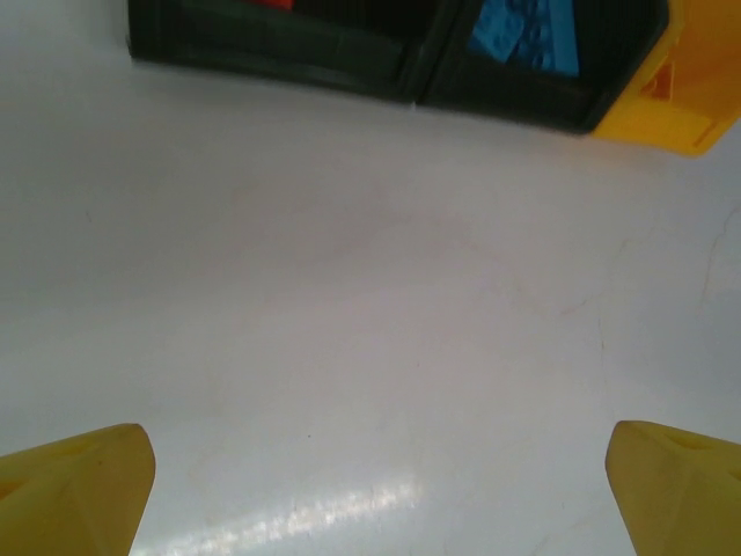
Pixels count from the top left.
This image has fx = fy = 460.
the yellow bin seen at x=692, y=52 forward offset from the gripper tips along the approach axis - 28.3 centimetres
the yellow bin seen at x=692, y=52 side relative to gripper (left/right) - Right
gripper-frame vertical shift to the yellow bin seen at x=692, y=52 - 7.7 centimetres up
